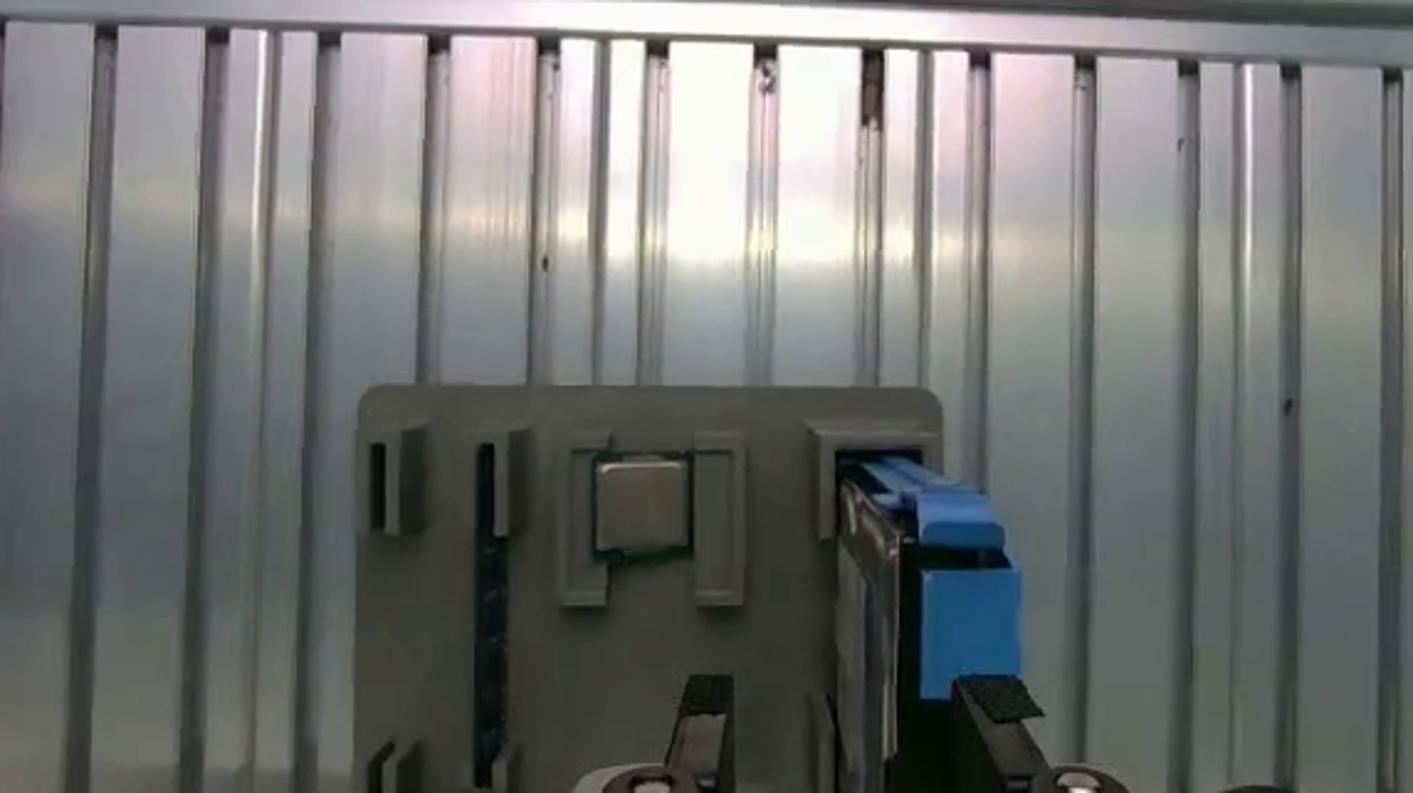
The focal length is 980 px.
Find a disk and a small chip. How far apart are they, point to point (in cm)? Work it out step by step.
Disk: at (925, 562), depth ≈ 20.1 cm
Small chip: at (641, 500), depth ≈ 33.8 cm
Gap in the image plane ≈ 7.9 cm
Depth gap = 33.8 − 20.1 = 13.7 cm
Distance = √(gap in the image plane² + depth gap²) = √(7.9² + 13.7²) = 15.8 cm
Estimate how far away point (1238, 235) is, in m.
0.371
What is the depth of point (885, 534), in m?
0.216
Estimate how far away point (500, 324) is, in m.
0.357
